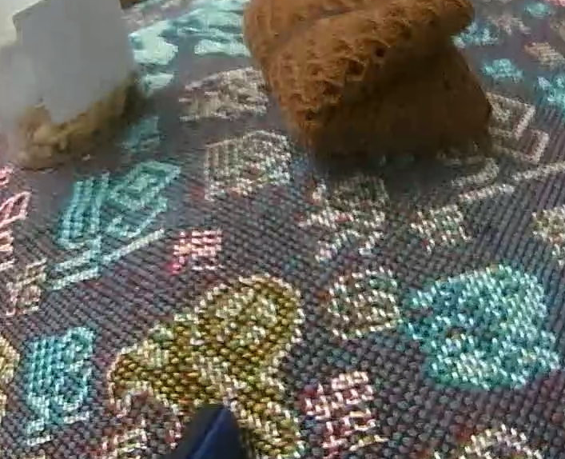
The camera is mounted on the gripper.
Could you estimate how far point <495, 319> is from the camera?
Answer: around 100 millimeters
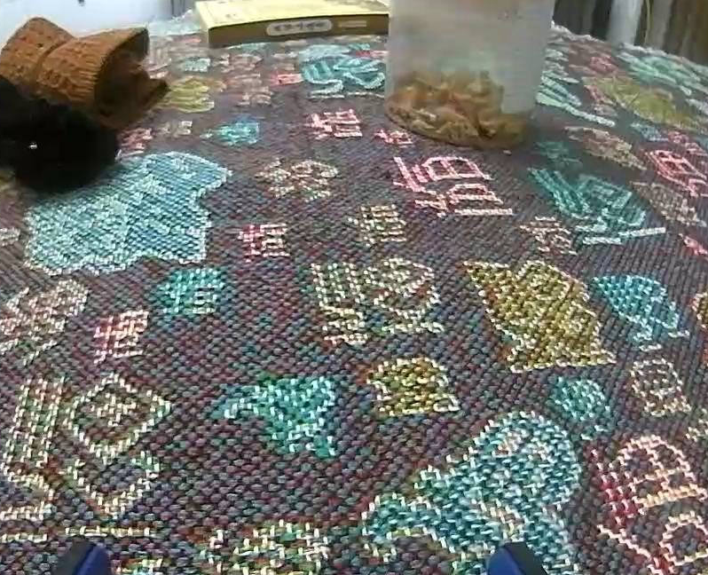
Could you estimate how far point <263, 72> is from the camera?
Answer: around 355 millimeters
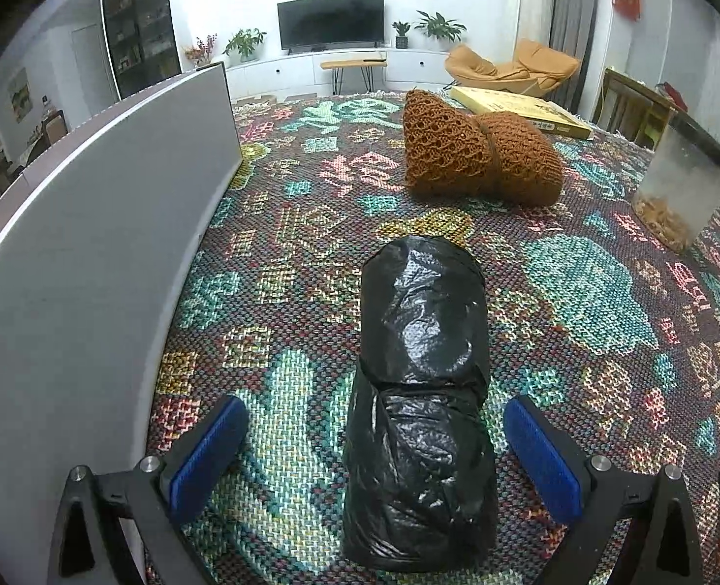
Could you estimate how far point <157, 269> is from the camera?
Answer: around 130 millimeters
